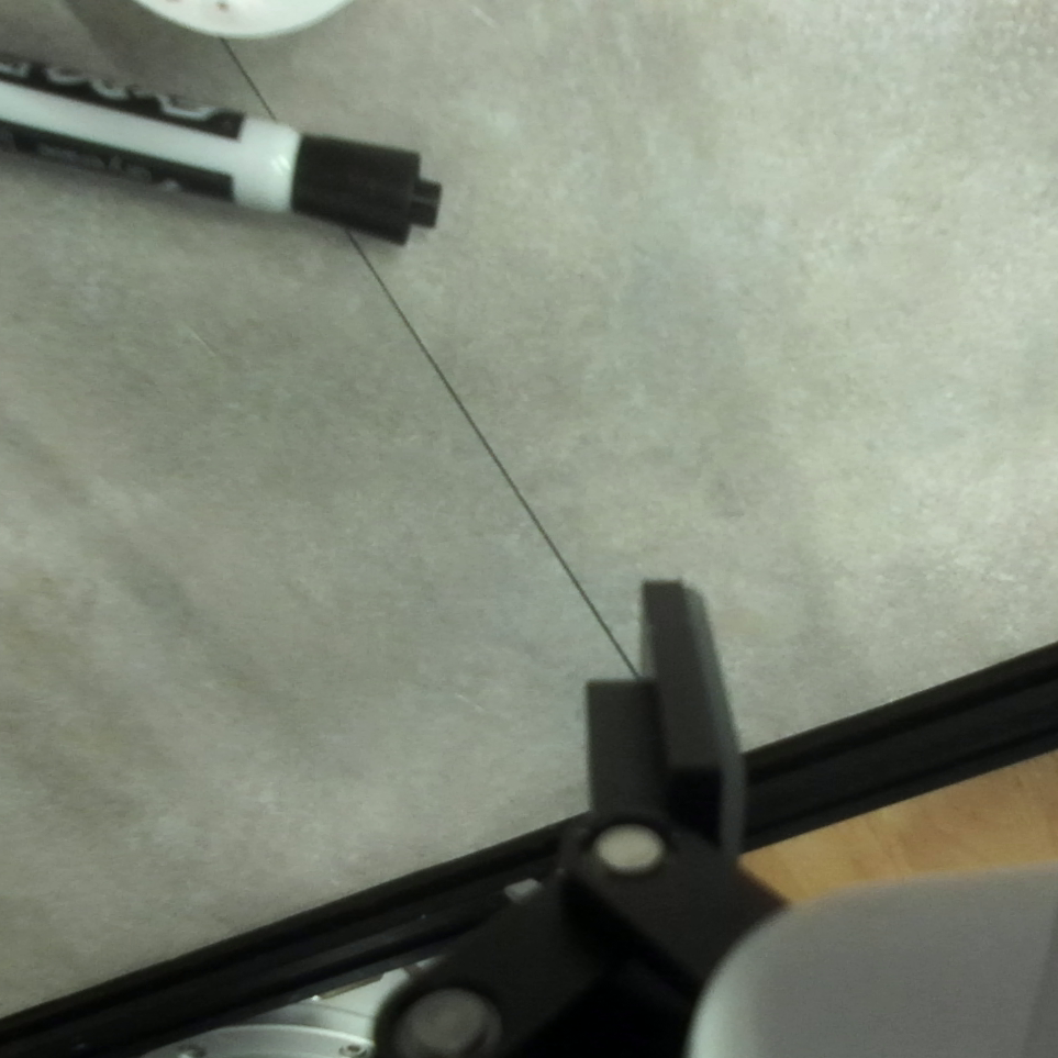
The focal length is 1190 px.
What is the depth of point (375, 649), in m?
0.301
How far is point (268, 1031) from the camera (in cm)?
41.6
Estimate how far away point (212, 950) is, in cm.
36.8
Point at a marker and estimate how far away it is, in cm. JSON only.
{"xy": [89, 124], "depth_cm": 20.8}
